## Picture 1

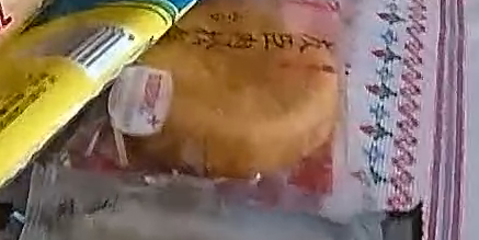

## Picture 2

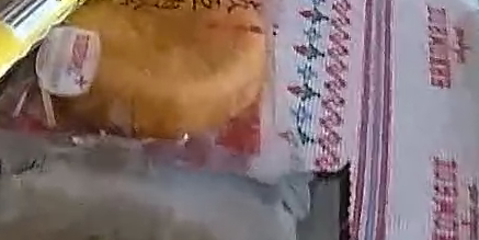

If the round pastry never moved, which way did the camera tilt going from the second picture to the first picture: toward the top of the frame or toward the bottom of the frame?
toward the top of the frame
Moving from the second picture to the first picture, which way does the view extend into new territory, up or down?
up
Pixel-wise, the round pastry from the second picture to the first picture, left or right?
right
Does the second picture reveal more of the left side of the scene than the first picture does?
no
